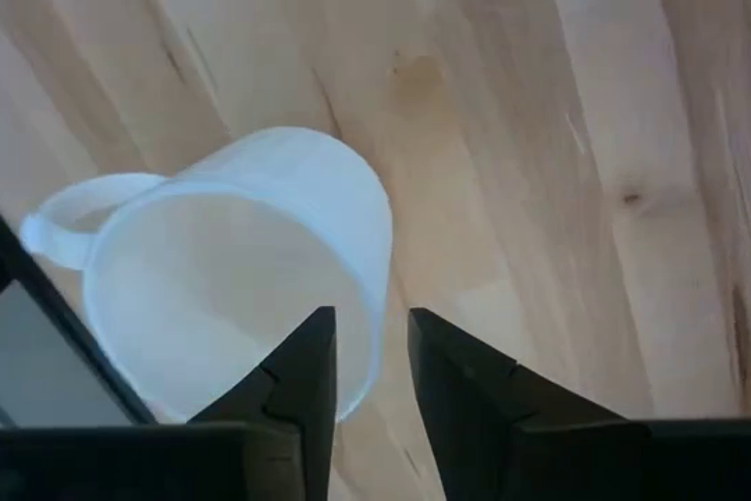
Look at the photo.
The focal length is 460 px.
Would a block dropped immediately to the image-right of the handle at (41,231) crowd the space between the handle at (41,231) and the white mug at (177,290)?
yes
In this frame rotated by 180 degrees, is the handle at (41,231) to the right or left of the white mug at (177,290)?
right
